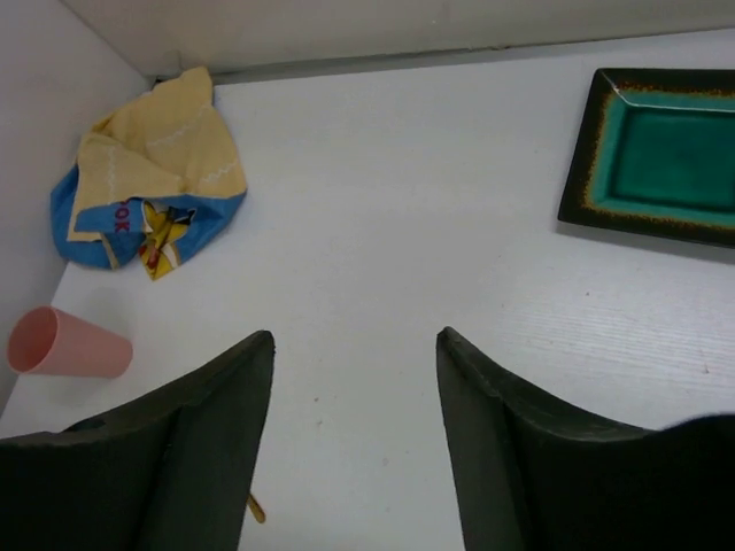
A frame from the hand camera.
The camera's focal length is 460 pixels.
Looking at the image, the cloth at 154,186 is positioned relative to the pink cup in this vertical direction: up.
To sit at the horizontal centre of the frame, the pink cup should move right.
